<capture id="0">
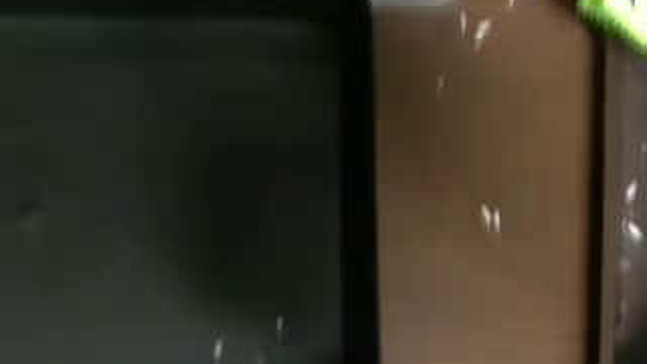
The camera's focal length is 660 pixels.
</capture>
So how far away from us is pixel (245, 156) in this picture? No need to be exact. 0.27 m
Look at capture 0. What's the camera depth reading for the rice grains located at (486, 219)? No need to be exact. 0.27 m
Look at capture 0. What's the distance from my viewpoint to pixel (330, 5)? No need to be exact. 0.27 m
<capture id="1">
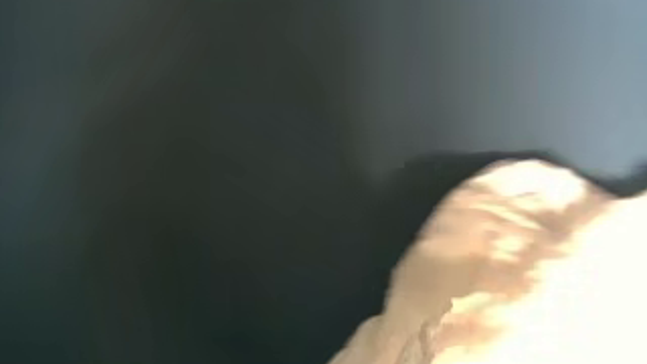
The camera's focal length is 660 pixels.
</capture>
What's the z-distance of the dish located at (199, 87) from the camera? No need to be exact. 0.13 m
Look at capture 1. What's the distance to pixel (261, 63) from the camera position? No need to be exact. 0.13 m
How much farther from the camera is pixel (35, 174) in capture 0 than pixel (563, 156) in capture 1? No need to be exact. 0.13 m
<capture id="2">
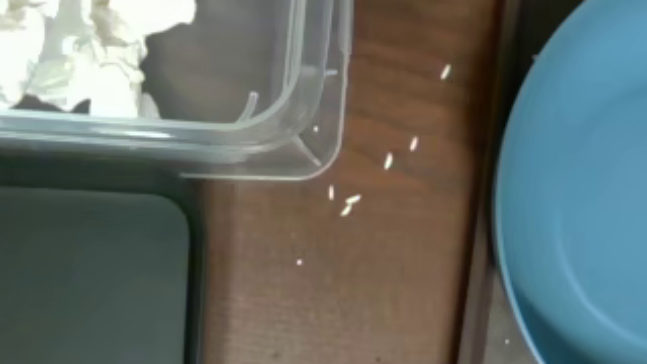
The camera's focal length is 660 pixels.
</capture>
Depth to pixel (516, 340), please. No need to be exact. 0.27 m
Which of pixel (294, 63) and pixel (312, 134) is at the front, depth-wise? pixel (294, 63)
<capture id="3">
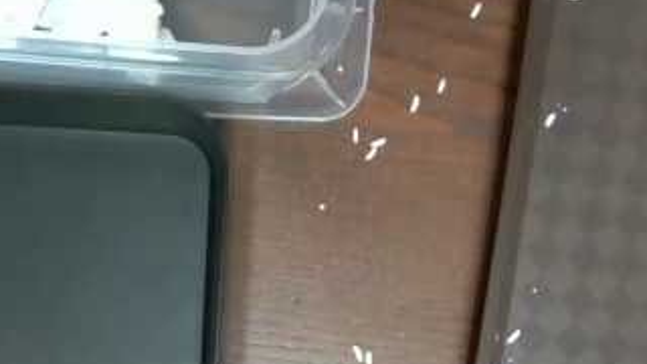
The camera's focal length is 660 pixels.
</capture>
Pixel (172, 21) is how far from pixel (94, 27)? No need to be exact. 0.04 m
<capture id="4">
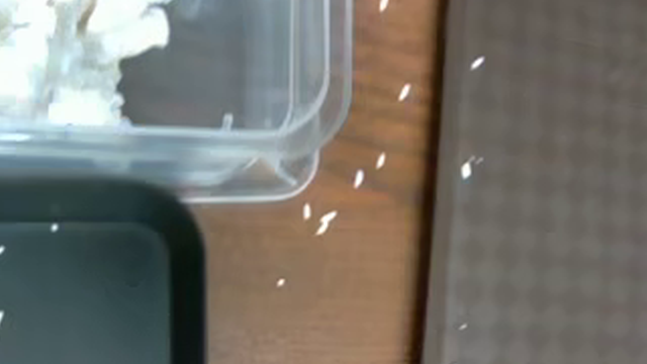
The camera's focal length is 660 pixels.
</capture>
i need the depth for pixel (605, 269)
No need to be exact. 0.31 m
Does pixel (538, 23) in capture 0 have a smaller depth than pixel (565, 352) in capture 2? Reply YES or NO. NO
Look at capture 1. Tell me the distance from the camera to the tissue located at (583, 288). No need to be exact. 0.13 m
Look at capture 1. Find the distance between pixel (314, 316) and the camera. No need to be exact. 0.13 m
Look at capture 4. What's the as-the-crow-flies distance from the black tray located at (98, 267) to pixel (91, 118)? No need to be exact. 0.06 m
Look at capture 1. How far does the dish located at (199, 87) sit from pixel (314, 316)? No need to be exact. 0.05 m
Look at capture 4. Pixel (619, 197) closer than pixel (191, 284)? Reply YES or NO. NO
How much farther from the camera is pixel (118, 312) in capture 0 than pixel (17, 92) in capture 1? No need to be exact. 0.13 m
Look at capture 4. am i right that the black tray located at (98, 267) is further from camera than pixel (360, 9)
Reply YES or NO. NO
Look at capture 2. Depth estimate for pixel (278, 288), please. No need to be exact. 0.27 m
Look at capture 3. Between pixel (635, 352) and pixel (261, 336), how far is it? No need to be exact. 0.15 m
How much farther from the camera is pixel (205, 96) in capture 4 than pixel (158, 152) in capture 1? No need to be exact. 0.14 m
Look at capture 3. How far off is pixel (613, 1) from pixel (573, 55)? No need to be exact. 0.03 m
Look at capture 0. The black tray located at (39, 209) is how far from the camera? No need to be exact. 0.26 m
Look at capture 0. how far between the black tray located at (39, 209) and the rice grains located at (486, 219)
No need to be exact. 0.18 m
